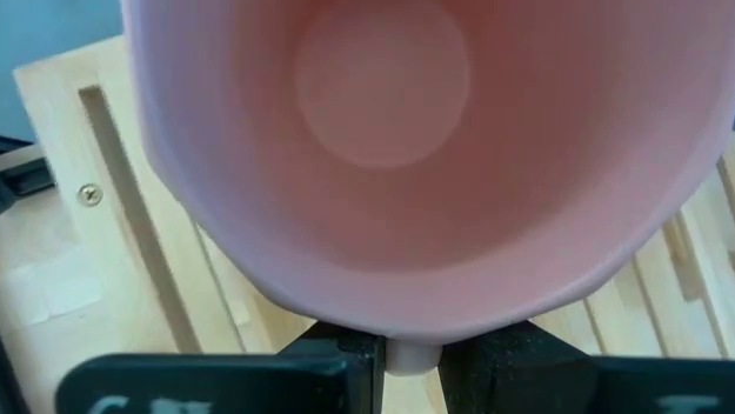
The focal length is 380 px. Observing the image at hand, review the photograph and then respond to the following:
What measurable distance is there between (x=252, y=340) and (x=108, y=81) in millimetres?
122

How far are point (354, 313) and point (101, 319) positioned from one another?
0.338 meters

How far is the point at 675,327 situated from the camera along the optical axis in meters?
0.173

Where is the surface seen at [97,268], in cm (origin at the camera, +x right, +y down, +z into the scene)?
(-11.1, 2.5, 15.5)

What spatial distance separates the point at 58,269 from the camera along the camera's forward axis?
1.028 feet

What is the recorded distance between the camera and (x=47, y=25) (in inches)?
12.67

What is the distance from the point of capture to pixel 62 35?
32.3cm

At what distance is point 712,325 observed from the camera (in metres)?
0.174

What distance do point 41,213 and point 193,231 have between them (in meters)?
0.250

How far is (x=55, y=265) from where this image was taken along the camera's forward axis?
0.313 m

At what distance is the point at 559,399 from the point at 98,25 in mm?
419

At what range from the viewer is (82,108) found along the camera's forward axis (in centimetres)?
15.5

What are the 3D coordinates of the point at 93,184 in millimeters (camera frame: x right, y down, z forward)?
(-112, -9, 155)

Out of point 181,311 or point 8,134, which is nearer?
point 181,311

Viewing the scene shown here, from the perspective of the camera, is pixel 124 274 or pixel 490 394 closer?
pixel 490 394

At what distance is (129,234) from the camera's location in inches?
6.15

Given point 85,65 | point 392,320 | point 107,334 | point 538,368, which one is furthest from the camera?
point 107,334

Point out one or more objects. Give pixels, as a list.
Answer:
- pink mug [415,159]
